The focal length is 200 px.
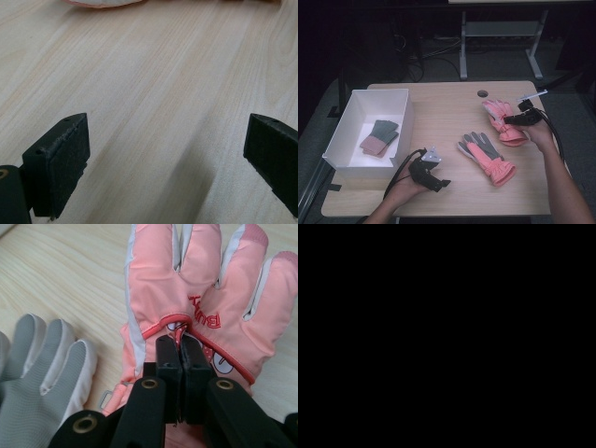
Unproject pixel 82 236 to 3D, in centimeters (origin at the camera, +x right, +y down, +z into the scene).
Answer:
(-9.0, -13.4, 27.5)

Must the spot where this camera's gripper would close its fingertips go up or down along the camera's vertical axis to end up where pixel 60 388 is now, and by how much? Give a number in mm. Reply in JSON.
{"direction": "down", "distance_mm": 33}

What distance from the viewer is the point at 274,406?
0.142m

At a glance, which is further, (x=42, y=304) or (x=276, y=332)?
(x=42, y=304)

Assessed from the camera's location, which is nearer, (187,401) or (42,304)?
(187,401)

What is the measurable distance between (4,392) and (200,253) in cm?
17.2

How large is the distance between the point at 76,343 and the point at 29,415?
2.53 inches

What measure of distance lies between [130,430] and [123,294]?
0.180 m

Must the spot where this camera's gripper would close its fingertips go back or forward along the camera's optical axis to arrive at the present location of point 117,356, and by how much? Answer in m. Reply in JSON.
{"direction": "forward", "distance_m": 0.077}

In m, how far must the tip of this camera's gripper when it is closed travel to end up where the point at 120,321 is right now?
0.103

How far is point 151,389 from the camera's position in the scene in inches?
2.65

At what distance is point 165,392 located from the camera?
0.216 feet

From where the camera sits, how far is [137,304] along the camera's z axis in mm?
107

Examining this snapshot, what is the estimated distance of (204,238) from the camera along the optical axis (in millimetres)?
107

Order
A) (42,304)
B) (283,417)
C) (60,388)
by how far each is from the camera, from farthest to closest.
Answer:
(42,304) → (60,388) → (283,417)

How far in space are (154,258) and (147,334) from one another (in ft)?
0.130

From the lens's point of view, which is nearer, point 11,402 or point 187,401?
point 187,401

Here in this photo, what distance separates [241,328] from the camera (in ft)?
0.339

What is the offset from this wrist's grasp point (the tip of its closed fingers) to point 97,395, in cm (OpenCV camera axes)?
(-5.7, 4.3, 6.6)

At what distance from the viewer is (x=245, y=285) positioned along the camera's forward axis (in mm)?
105

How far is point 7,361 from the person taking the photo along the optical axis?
181 mm

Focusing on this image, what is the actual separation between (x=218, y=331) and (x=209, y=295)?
0.023m

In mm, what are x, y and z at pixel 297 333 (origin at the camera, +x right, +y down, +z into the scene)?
(119, -2, 158)

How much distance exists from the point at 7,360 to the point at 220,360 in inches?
7.10

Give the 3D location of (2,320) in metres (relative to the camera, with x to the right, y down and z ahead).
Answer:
(-0.175, -0.018, 0.244)

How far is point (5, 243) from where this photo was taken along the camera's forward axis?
0.314m

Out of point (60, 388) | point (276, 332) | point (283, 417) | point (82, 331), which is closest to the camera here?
point (276, 332)
